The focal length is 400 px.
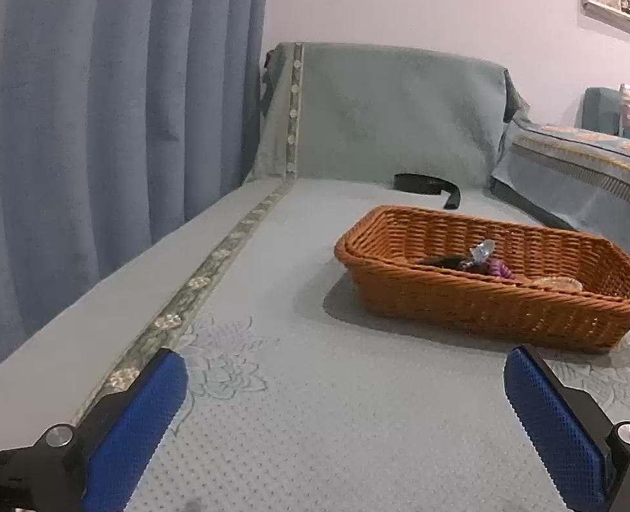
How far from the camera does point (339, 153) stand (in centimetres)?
117.2

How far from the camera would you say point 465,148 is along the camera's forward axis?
3.734ft

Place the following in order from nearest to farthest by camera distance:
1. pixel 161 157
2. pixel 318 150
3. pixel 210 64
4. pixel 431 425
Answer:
pixel 431 425, pixel 161 157, pixel 210 64, pixel 318 150

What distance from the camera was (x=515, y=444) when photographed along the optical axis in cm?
19.7

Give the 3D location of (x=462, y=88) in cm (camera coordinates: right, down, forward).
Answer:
(46.2, -53.1, 112.3)

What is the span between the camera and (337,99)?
3.799 feet

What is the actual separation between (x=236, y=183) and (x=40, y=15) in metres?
0.865

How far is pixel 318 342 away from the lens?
30.8 centimetres

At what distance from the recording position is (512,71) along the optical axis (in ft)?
3.998

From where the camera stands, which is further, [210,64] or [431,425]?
[210,64]

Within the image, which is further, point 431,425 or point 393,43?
point 393,43

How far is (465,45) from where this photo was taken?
1.208 meters

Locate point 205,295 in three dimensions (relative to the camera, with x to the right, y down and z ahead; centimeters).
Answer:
(-10.8, 3.9, 38.2)

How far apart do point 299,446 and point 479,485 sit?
101 mm

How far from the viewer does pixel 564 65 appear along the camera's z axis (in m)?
1.181

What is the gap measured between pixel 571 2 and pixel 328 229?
1435mm

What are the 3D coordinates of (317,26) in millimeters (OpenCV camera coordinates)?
(-2, -802, 1233)

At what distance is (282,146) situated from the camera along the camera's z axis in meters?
1.178

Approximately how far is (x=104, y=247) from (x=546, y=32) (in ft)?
5.149

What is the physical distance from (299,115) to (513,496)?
1.163 metres

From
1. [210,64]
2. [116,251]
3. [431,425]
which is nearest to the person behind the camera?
[431,425]

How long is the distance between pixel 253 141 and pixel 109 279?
0.886 meters

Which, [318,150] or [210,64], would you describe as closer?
[210,64]
